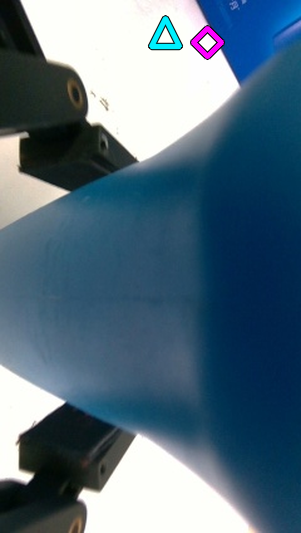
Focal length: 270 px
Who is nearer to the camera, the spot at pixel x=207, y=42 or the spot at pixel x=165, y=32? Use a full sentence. Between the spot at pixel x=207, y=42 and the spot at pixel x=165, y=32, the one more in the foreground is the spot at pixel x=165, y=32.
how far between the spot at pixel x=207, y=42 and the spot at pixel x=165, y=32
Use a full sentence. The spot at pixel x=207, y=42 and the spot at pixel x=165, y=32 are 6.8 cm apart.
